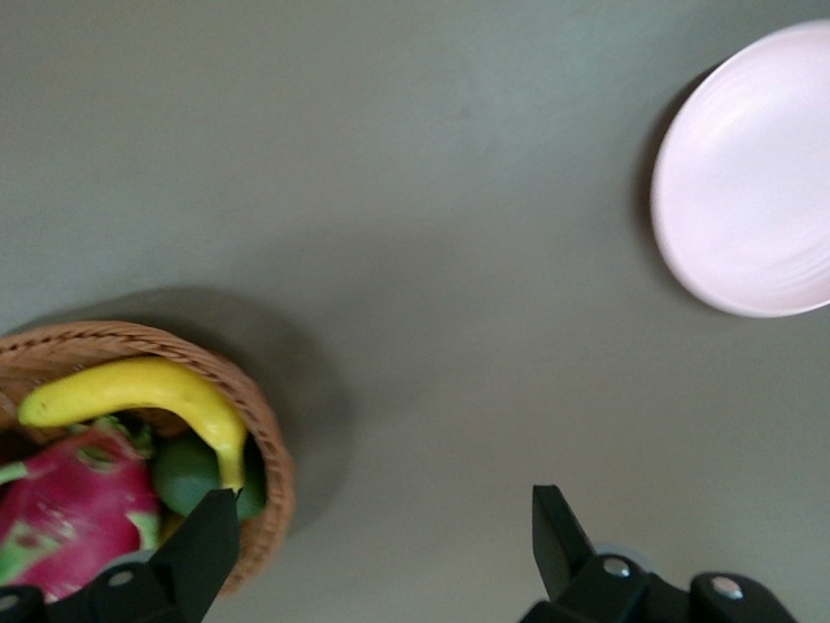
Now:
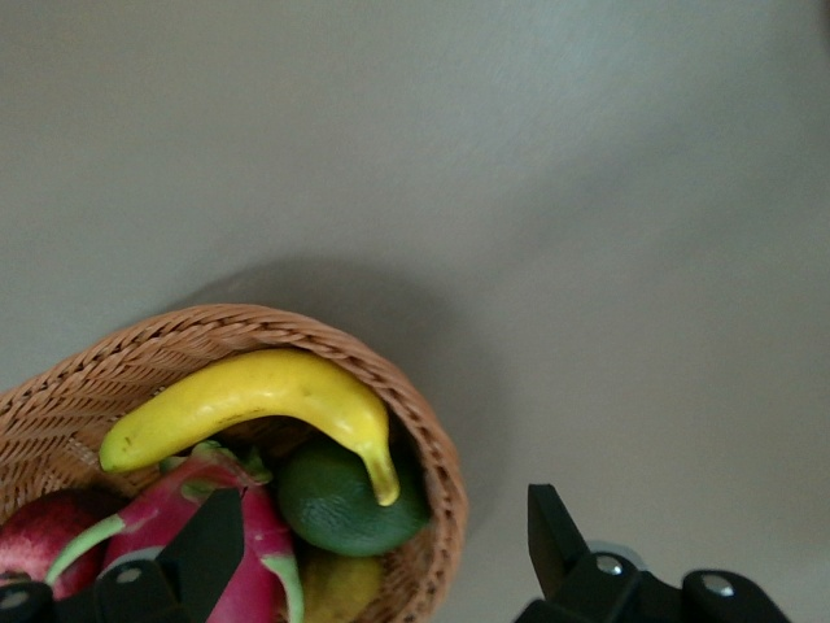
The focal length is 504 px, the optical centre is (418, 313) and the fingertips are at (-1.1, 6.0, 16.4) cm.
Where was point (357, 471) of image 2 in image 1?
[215, 463]
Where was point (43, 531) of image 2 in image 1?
out of view
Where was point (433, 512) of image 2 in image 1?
[267, 502]
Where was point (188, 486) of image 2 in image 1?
[84, 451]
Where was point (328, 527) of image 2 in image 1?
[184, 500]
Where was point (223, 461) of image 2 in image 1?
[117, 435]
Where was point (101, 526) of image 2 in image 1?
[8, 468]
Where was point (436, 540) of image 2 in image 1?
[264, 523]
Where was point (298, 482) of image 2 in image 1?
[169, 463]
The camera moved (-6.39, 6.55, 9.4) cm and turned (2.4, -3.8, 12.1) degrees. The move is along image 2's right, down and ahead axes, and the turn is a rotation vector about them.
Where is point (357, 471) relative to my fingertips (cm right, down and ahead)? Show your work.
Same point in image 1: (215, 463)
Lens distortion: small
Corrected for the turn = (215, 463) rotated by (-2.4, 3.8, -12.1) degrees = (287, 518)
Shift in x = 287 - 357 = -70 px
Pixels from centre = 287 - 418 = -131 px
Depth = (focal length × move right - pixels from centre × move ahead) / shift = (504 × (-6.39) - (-131) × 9.4) / (-70) = (-3220.56 - (-1231.4)) / (-70) = -1989.16 / (-70) = 28.4 cm
Right of the camera = (x - centre x) × depth / focal length = (357 - 418) × 28.4 / 504 = -3.4 cm
Down from the camera = (y - centre y) × depth / focal length = (471 - 313) × 28.4 / 504 = 8.9 cm
Offset = (right, down, depth) - fingertips = (-3.4, 8.9, 28.4) - (-1.1, 6.0, 16.4) = (-2.3, 2.9, 12.0) cm
Between the fingers? no
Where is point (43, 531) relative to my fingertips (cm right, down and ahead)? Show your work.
Same point in image 1: out of view, so can't triangulate
Estimated depth ≈ 28.3 cm
Right of the camera ≈ -21.3 cm
Down from the camera ≈ 12.4 cm
Offset = (right, down, depth) - fingertips = (-21.3, 12.4, 28.3) - (-1.1, 6.0, 16.4) = (-20.2, 6.4, 11.9) cm
Between the fingers? no
